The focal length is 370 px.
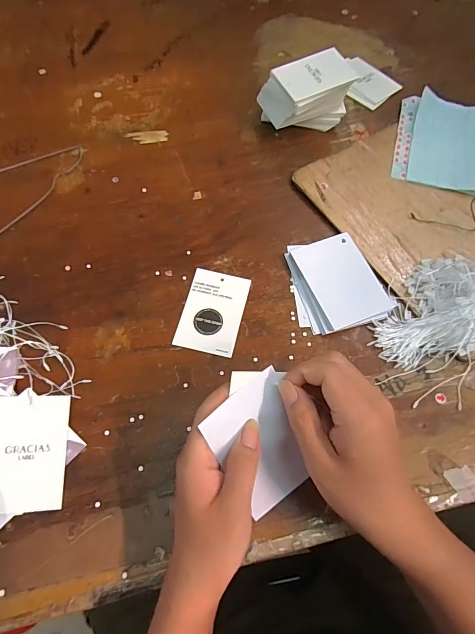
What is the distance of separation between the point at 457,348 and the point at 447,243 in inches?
5.21

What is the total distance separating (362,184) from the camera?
1.484ft

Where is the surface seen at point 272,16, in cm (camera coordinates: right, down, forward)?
(5.6, -48.5, 59.9)

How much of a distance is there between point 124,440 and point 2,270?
0.764ft

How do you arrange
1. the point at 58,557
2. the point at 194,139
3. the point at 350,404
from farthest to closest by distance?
the point at 194,139, the point at 58,557, the point at 350,404

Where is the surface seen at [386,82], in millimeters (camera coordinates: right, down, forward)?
(214, -337, 533)

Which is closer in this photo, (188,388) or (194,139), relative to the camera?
(188,388)

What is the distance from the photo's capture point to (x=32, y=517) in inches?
11.81

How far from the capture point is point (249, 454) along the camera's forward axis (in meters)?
0.26

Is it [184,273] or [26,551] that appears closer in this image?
[26,551]

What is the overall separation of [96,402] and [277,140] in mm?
391

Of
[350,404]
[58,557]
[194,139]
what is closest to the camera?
[350,404]

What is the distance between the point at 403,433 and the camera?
339mm

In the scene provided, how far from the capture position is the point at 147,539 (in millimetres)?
296

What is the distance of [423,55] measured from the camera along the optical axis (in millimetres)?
585

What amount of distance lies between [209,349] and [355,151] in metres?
0.32

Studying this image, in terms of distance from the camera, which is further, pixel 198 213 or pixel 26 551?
pixel 198 213

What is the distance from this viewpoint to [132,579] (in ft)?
0.94

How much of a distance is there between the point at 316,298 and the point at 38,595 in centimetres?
33.8

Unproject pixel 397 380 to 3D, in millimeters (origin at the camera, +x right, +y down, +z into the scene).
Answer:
(154, 61, 357)

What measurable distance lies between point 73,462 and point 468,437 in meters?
0.35

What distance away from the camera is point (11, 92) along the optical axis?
0.51 metres

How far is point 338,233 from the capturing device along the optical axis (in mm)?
422
